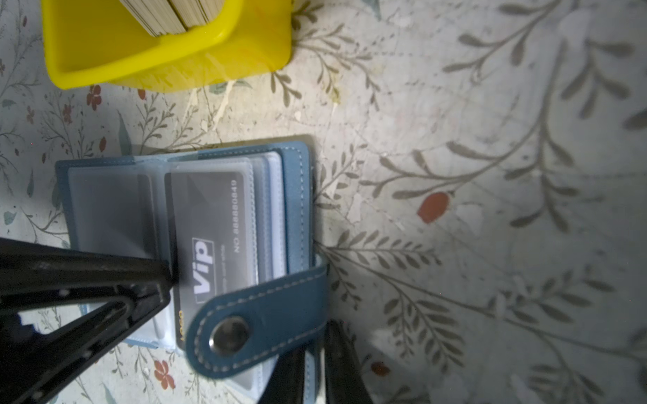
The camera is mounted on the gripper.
i need the depth for the point at (589, 223)
(Unit: cm) Number only.
6.6
Identify whichever of the point at (272, 15) and the point at (122, 290) lies farther from the camera.
point at (122, 290)
How far back from the lens is the point at (514, 401)? (Unit: cm) Number only.
7.6
what depth is the point at (516, 301) at
(Unit: cm) Number only.
7.4
